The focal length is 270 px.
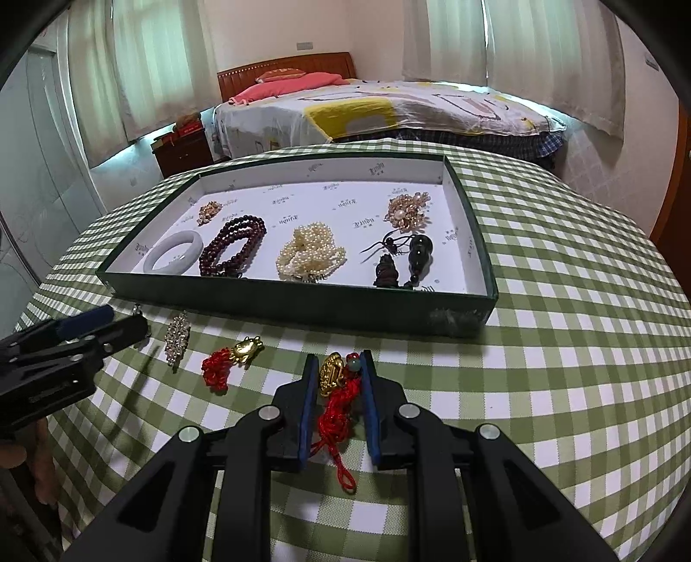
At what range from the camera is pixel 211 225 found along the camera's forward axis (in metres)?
0.257

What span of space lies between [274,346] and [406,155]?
0.773 ft

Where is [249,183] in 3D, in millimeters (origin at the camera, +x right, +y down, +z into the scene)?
(-115, -148, 310)

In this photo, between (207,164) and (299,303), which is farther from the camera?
(207,164)

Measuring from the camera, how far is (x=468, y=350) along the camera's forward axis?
13.0 centimetres

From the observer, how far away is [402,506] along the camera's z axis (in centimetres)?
8.3

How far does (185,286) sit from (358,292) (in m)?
0.111

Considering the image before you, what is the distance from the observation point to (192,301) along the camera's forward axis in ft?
0.538

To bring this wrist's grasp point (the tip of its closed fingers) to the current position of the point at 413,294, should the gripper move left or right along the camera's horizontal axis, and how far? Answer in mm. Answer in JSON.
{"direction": "right", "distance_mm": 33}

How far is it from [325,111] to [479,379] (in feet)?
1.805

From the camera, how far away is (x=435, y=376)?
123 millimetres

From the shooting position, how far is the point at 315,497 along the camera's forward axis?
0.090 meters

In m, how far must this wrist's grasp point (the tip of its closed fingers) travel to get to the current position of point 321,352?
0.017

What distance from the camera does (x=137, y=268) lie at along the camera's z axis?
22.6 centimetres

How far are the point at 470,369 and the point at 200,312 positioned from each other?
17.7 centimetres

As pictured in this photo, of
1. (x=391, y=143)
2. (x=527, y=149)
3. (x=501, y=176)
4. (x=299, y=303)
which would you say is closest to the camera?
(x=299, y=303)

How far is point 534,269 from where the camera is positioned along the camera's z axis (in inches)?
6.47

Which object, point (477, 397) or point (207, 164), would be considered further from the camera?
point (207, 164)

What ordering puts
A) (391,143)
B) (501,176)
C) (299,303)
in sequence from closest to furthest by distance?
(299,303)
(501,176)
(391,143)

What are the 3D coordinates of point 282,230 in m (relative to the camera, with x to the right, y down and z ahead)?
(-0.049, -0.059, 0.227)

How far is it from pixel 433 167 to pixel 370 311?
0.210m

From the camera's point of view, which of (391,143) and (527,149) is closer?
(391,143)

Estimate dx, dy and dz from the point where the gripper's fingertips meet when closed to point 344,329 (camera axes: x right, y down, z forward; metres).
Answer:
(0.003, -0.018, 0.021)

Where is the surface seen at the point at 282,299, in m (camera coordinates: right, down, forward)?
(-0.029, 0.001, 0.139)

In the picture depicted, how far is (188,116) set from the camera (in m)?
1.504

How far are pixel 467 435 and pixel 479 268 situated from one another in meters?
0.102

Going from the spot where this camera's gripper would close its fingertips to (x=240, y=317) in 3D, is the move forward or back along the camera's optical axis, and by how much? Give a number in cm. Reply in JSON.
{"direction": "forward", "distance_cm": 3.5}
